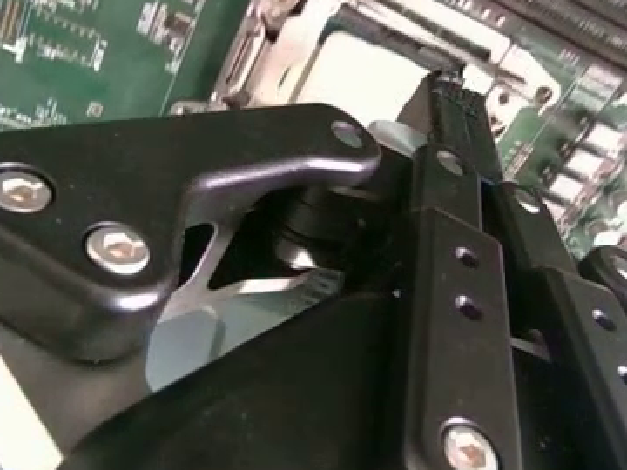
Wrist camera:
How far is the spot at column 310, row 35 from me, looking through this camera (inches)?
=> 7.4 in
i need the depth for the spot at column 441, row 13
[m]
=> 0.186 m
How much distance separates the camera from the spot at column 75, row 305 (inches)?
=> 2.8 in
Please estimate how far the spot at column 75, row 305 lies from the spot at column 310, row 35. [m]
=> 0.132 m
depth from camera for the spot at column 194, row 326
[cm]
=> 24.5 cm
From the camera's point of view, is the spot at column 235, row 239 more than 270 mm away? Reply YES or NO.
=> NO
